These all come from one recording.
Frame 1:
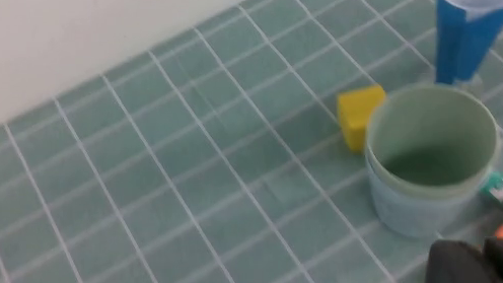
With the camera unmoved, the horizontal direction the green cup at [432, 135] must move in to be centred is left.
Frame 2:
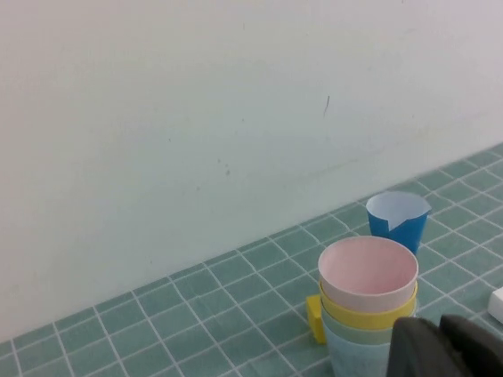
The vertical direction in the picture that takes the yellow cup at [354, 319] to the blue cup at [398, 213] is up.
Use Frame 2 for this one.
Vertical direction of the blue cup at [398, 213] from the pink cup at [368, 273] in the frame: up
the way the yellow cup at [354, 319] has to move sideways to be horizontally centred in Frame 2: left.
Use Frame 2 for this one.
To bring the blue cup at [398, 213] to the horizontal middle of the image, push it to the left.
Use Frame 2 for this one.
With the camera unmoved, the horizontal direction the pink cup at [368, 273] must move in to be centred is left.
